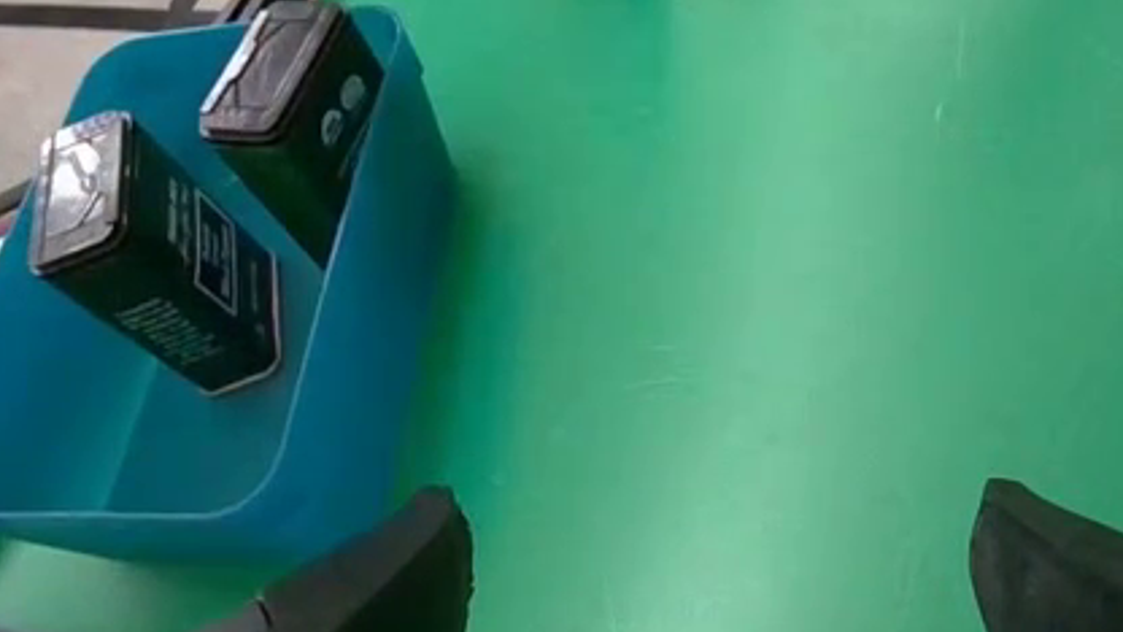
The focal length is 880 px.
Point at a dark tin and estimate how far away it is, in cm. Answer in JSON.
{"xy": [141, 249], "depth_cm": 26.1}
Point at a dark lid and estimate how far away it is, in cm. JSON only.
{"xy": [249, 101], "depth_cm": 26.5}
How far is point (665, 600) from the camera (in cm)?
25.7
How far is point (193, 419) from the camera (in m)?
0.322
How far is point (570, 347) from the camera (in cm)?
30.3
